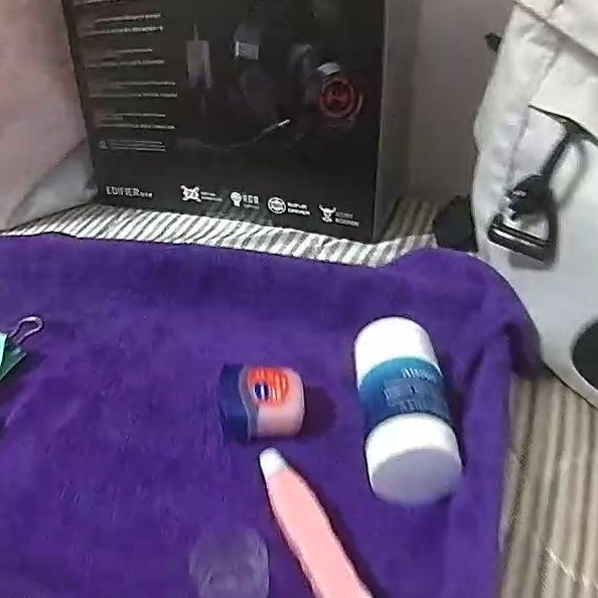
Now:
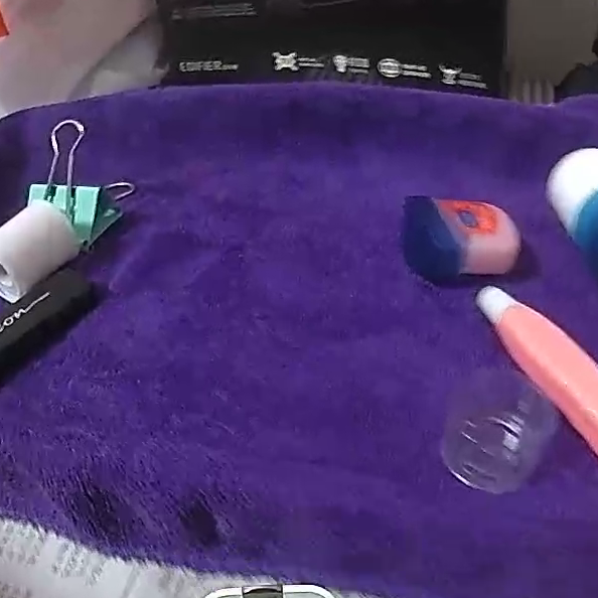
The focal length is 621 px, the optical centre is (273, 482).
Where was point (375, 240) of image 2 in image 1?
[203, 396]
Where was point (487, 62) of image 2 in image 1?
[361, 201]
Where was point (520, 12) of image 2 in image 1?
[416, 139]
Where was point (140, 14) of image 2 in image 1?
[73, 140]
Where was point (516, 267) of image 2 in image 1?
[304, 428]
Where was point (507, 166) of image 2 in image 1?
[332, 323]
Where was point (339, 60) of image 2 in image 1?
[235, 196]
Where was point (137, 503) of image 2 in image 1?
out of view
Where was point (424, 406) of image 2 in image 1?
[195, 546]
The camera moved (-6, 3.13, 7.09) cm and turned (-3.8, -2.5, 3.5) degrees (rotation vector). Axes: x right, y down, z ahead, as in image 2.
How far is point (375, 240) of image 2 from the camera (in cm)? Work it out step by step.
Match in image 1: (203, 396)
Lens distortion: too large to triangulate
Depth by eye: about 21.2 cm
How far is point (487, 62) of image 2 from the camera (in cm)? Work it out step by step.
Match in image 1: (361, 201)
Lens distortion: too large to triangulate
Depth by eye: about 27.0 cm
